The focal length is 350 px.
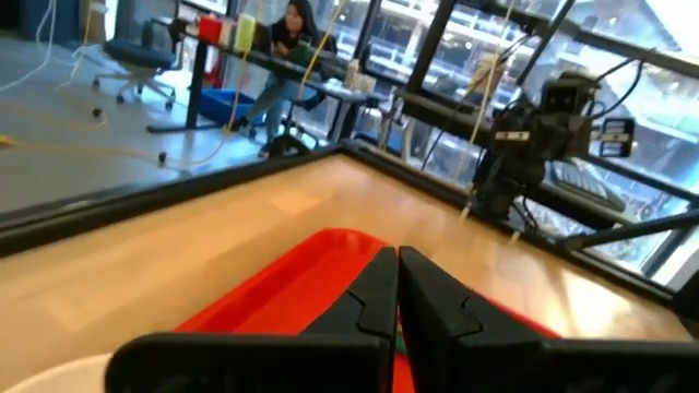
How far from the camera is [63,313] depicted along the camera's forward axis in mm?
257

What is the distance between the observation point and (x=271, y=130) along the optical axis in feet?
9.956

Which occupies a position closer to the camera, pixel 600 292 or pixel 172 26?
pixel 600 292

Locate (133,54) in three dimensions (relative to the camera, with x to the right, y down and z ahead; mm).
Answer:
(-1846, -1235, 2945)

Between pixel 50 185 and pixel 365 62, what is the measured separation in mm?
2653

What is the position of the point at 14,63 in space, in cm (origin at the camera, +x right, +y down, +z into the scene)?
(-280.0, -113.2, 290.2)

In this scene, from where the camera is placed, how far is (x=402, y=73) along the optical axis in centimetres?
340.7

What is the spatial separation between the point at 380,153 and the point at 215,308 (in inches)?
25.96

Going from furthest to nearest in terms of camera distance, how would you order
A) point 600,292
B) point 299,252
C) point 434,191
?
point 434,191, point 600,292, point 299,252

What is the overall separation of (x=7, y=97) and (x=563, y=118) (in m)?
3.250

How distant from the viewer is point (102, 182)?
1.896 meters

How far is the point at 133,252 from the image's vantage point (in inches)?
13.17

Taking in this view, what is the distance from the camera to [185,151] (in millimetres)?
2592

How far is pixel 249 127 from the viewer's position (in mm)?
3260

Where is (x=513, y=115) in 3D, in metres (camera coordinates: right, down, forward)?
(0.259, -0.137, 0.564)

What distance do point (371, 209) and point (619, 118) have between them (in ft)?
1.285

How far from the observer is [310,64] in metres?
2.195

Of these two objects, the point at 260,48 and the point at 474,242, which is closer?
the point at 474,242

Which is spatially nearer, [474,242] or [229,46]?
[474,242]

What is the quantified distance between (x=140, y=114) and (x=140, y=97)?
44.5cm

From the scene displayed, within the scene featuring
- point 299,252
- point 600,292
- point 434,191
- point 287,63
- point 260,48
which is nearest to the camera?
point 299,252

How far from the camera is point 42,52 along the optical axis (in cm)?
334.4

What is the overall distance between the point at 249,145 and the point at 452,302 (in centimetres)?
322.9
